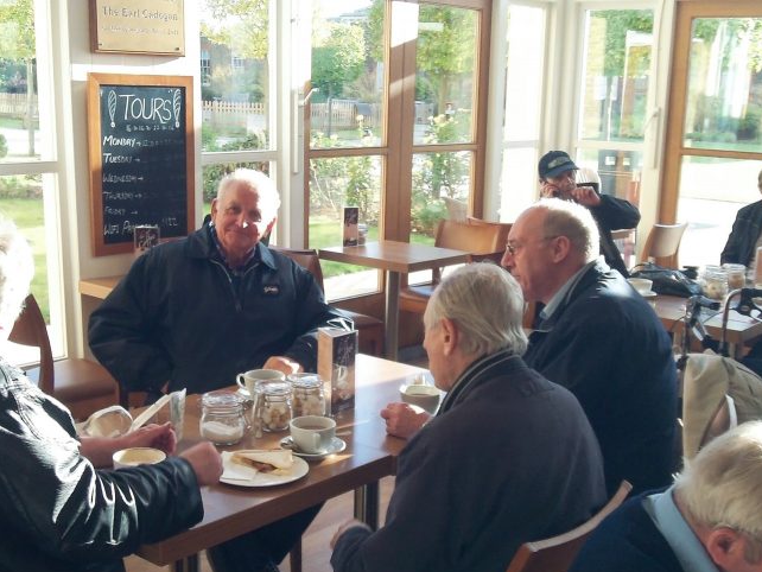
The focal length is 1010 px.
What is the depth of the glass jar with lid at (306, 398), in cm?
238.7
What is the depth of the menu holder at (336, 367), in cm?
247.5
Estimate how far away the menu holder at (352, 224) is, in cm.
529.7
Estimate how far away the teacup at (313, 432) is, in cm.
219.3
